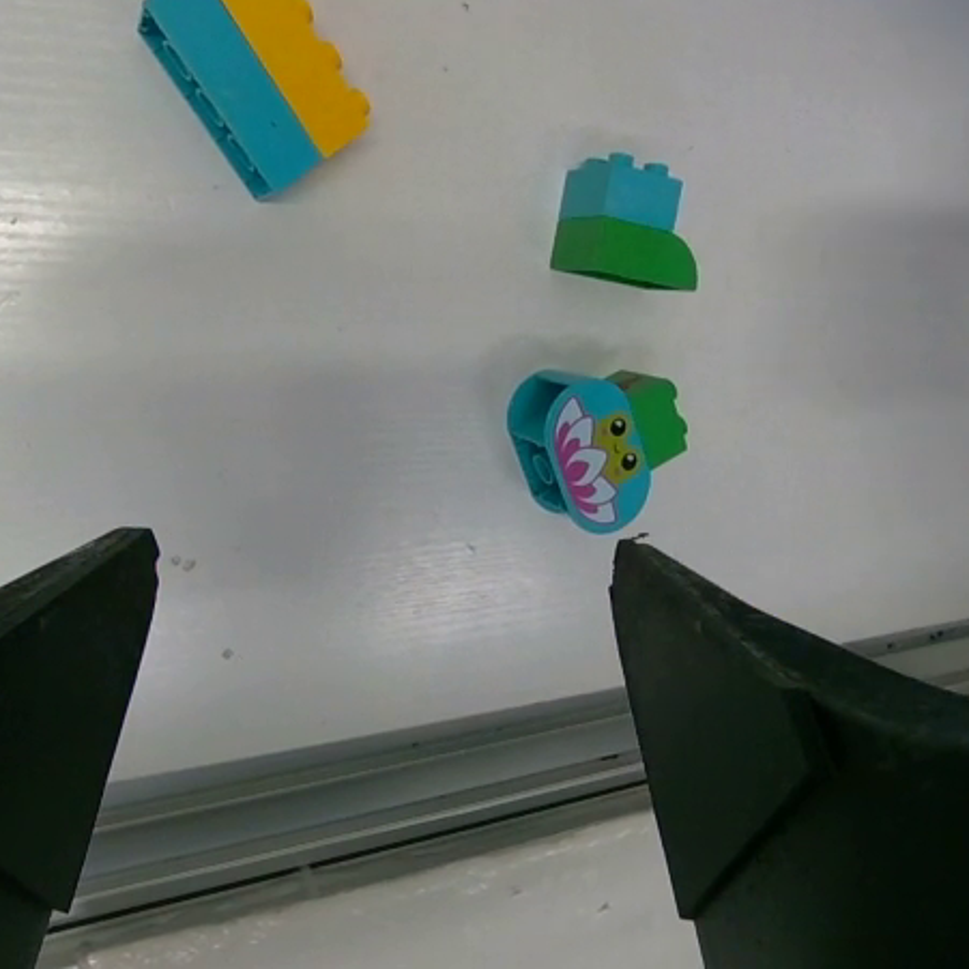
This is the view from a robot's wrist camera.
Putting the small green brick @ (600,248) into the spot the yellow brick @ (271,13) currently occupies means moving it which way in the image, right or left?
left

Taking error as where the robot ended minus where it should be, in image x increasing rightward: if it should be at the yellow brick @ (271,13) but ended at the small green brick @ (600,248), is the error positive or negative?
positive

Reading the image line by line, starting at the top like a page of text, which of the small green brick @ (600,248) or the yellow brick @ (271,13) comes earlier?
the yellow brick

